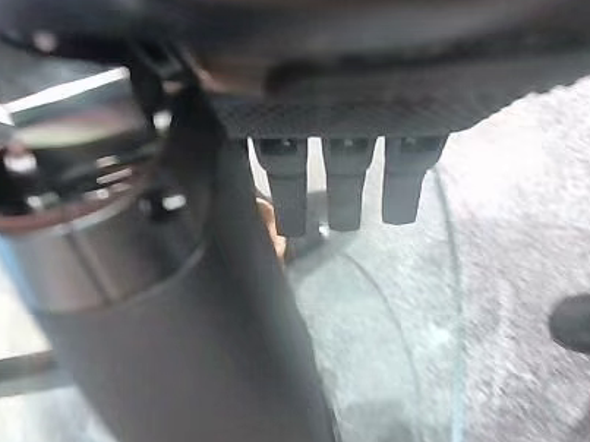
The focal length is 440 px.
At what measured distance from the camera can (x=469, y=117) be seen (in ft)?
0.252

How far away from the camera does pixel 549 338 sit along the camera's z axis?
56.6 centimetres

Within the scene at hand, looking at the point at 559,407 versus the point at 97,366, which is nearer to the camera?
the point at 97,366

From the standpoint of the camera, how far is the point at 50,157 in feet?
0.203

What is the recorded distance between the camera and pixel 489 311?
0.608 m

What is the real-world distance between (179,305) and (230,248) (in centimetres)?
1.2

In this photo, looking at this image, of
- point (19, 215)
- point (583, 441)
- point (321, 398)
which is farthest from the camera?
point (583, 441)

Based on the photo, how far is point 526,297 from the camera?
0.588 meters

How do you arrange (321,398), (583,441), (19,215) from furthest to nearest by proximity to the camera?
(583,441)
(321,398)
(19,215)

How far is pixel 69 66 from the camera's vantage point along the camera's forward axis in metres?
0.061

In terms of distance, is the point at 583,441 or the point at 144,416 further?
the point at 583,441

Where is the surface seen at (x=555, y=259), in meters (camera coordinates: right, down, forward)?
(0.342, 0.051, 0.576)

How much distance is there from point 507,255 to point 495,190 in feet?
0.303

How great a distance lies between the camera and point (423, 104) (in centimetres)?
7.2

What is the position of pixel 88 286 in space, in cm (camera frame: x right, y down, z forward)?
(-2.8, 0.9, 6.1)

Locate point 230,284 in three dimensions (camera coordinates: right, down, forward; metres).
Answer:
(-0.010, 0.010, 0.070)

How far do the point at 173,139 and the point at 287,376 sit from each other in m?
0.048

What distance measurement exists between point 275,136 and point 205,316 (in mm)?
34

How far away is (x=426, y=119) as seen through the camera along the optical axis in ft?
0.250

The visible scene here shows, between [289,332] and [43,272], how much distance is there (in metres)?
0.042

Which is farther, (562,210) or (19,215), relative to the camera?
(562,210)

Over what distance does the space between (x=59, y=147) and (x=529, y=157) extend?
65.4 cm

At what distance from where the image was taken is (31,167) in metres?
0.062
